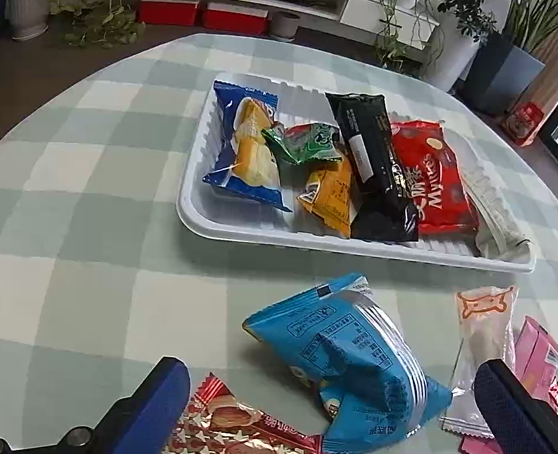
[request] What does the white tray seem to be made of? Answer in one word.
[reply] Plastic
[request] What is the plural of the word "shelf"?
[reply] The plural of "shelf" is "shelves".
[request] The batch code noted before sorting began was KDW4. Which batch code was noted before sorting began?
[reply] The batch code noted was KDW4.
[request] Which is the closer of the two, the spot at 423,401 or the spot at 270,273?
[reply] the spot at 423,401
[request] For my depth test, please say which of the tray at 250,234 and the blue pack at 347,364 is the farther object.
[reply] the tray
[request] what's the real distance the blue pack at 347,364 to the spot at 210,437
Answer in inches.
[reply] 2.7 inches
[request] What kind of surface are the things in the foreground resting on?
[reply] They are on a table with a checked cloth.
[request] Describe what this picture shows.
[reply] Several colourful wrapped snack packets sit in a white tray and on a checked tablecloth, with the tips of a gripper at the bottom edge and potted plants in the background.
